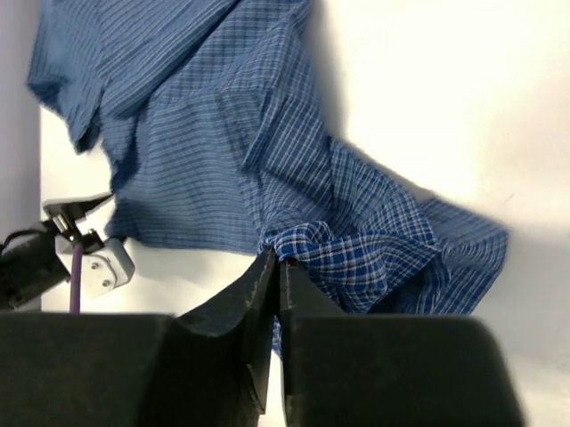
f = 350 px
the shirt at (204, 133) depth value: 331 millimetres
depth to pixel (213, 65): 327 millimetres
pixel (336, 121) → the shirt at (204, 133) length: 124 millimetres
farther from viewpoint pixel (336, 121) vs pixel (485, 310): pixel (336, 121)
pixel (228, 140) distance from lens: 318 millimetres
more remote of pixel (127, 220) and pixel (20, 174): pixel (20, 174)
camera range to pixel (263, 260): 124 millimetres
